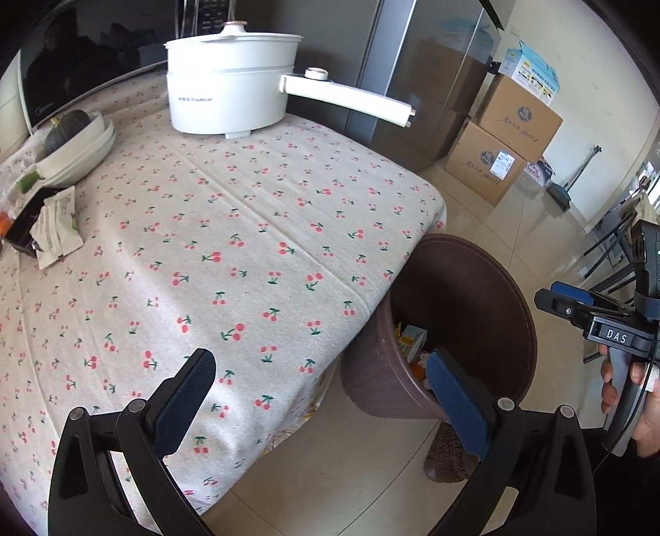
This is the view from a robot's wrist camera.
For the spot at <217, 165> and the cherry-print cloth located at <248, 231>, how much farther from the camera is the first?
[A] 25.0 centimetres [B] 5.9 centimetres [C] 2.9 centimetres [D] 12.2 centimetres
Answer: B
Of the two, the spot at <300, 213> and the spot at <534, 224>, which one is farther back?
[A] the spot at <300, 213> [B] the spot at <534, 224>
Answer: B
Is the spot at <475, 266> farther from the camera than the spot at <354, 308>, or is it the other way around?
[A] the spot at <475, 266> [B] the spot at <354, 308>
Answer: A
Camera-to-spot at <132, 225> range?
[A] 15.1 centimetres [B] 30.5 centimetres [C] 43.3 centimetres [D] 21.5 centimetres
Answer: D
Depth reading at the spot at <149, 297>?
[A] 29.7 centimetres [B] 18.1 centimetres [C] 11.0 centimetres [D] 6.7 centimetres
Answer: B
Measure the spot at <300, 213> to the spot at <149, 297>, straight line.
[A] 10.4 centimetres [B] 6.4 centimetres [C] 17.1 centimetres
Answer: C
